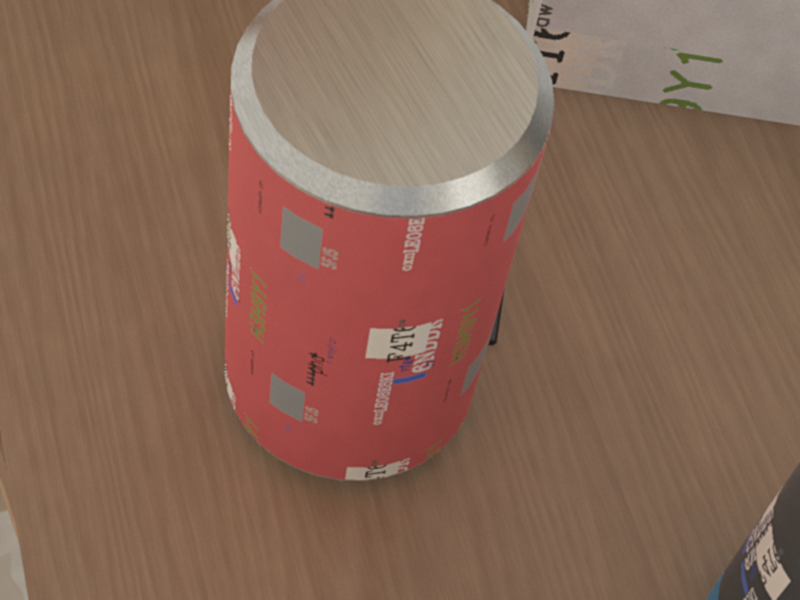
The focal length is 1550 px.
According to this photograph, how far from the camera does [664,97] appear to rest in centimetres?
47.5

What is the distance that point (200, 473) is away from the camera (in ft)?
1.29

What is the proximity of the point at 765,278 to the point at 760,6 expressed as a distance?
0.08 metres

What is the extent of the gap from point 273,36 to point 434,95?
35 millimetres

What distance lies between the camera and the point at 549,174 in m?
0.46

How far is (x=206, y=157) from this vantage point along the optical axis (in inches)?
17.67

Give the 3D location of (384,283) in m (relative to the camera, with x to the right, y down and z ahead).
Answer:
(-0.003, -0.003, 0.317)

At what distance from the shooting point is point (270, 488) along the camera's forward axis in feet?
1.29

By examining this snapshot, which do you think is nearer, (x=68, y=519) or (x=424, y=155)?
(x=424, y=155)

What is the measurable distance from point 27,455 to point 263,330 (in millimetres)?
82

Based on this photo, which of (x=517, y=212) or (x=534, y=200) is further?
(x=534, y=200)

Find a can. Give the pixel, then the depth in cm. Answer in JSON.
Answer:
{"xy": [373, 221], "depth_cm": 30.0}

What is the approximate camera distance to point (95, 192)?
0.44 m

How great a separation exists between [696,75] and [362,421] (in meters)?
0.17

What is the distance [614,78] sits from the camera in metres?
0.47

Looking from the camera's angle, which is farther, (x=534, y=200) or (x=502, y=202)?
(x=534, y=200)

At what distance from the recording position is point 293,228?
311mm

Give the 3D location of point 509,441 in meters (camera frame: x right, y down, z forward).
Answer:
(0.029, 0.037, 0.408)
